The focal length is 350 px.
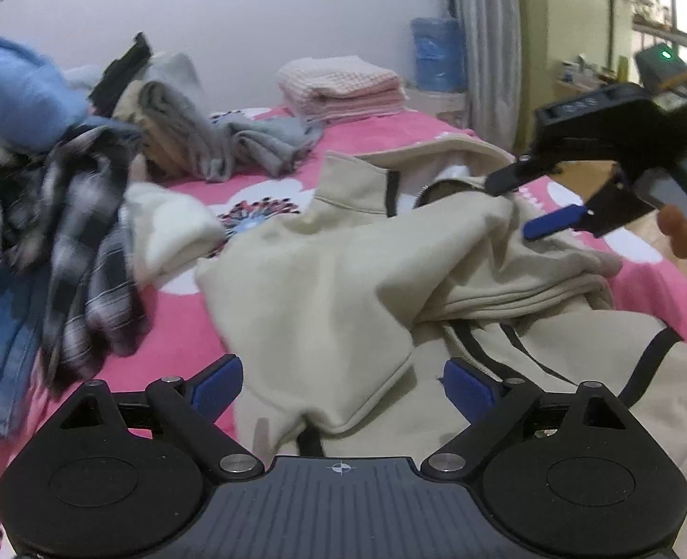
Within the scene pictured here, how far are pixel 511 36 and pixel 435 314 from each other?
1.631m

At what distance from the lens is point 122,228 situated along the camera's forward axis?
0.275 m

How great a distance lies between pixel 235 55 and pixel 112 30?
62.9cm

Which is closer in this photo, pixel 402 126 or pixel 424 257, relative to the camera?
pixel 424 257

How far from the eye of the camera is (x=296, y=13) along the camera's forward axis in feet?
4.165

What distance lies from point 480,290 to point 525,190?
25.8 centimetres

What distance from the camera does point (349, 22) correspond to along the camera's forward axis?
1.357 metres

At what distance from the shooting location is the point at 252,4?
118.3cm

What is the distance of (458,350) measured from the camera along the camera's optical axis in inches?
9.47

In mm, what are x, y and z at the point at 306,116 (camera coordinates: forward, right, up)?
(672, -76, 337)

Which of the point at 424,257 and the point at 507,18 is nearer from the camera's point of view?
the point at 424,257

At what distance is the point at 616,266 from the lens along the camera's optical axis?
251 mm

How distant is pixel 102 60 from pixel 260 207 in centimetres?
147.9

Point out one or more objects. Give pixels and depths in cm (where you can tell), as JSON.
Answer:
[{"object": "beige jacket", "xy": [342, 288]}, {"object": "plaid shirt", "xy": [78, 250], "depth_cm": 24.7}, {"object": "pink bed", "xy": [186, 326], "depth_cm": 29.3}]

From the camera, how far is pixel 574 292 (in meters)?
0.230

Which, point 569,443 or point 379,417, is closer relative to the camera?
point 569,443

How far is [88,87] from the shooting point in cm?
47.7

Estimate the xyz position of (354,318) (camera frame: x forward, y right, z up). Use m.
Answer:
(0.225, 0.007, -0.025)
